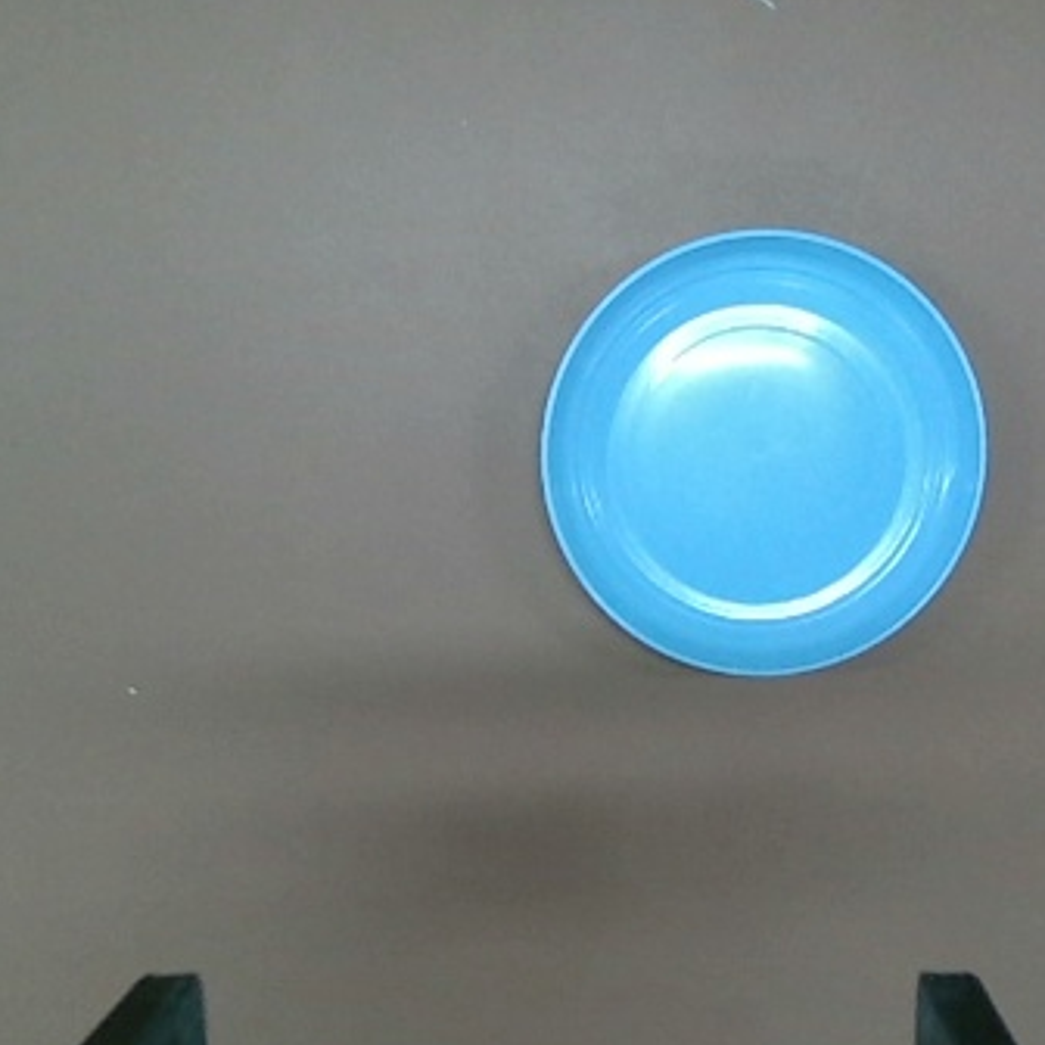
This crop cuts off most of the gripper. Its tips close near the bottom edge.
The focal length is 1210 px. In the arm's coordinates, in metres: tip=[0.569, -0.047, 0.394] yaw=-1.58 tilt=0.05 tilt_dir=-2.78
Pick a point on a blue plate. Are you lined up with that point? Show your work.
Blue plate: at (766, 408)
Going straight down, the gripper lands at: (603, 569)
Gap right in the picture ≈ 0.075 m
Gap up in the picture ≈ 0.070 m
Picture right, in the arm's axes = (cos(yaw), sin(yaw)) = (cos(-1.58), sin(-1.58)) = (-0.009, -1.000)
Picture up, in the arm's axes = (-sin(yaw), cos(yaw)) = (1.000, -0.009)
Move = gap right · picture right + gap up · picture up = 0.075 · (-0.009, -1.000) + 0.070 · (1.000, -0.009) = (0.069, -0.076) m
Goal = tip + move = (0.569, -0.047) + (0.069, -0.076) = (0.638, -0.123) m
Length of the move = √(0.069² + (-0.076)²) = 0.103 m
Lined up (within 0.02 m)? 0.103 ≥ 0.02, so no
